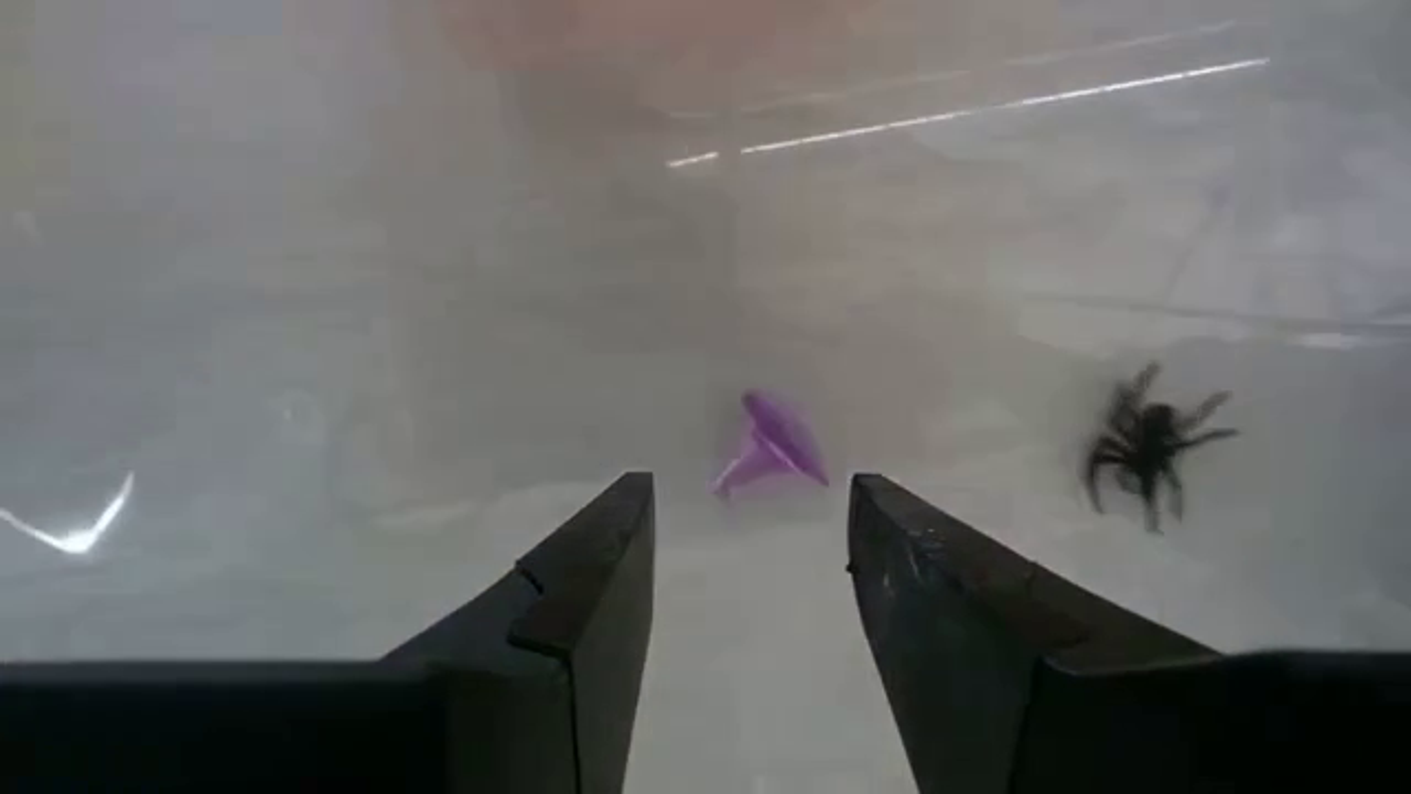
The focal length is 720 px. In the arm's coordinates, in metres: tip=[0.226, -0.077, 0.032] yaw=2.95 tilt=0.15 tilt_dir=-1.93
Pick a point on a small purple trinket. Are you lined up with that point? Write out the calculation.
Small purple trinket: pixel (770, 448)
Where the gripper would land: (749, 441)
Gap right in the image: about 0.004 m
Gap up in the image: about -0.002 m
Image right, in the arm's axes = (cos(yaw), sin(yaw)) = (cos(2.95), sin(2.95)) = (-0.982, 0.190)
Image up, in the arm's axes = (-sin(yaw), cos(yaw)) = (-0.190, -0.982)
Move = gap right * image right + gap up * image up = 0.004 * (-0.982, 0.190) + (-0.002) * (-0.190, -0.982) = (-0.004, 0.003) m
New position = tip + move = (0.226, -0.077) + (-0.004, 0.003) = (0.222, -0.074) m
Length of the move = sqrt((-0.004)^2 + 0.003^2) = 0.005 m
Lined up (within 0.02 m)? 0.005 < 0.02, so yes
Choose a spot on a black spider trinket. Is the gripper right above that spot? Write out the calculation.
Black spider trinket: pixel (1147, 444)
Where the gripper would land: (749, 441)
Gap right in the image: about 0.086 m
Gap up in the image: about -0.003 m
Image right, in the arm's axes = (cos(yaw), sin(yaw)) = (cos(2.95), sin(2.95)) = (-0.982, 0.190)
Image up, in the arm's axes = (-sin(yaw), cos(yaw)) = (-0.190, -0.982)
Move = gap right * image right + gap up * image up = 0.086 * (-0.982, 0.190) + (-0.003) * (-0.190, -0.982) = (-0.084, 0.019) m
New position = tip + move = (0.226, -0.077) + (-0.084, 0.019) = (0.142, -0.058) m
Length of the move = sqrt((-0.084)^2 + 0.019^2) = 0.086 m
Lined up (within 0.02 m)? 0.086 >= 0.02, so no
